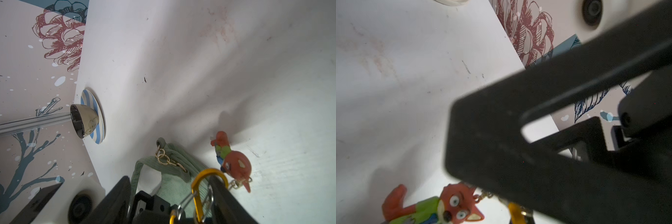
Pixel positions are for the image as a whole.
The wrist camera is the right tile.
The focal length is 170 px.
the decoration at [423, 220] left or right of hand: left
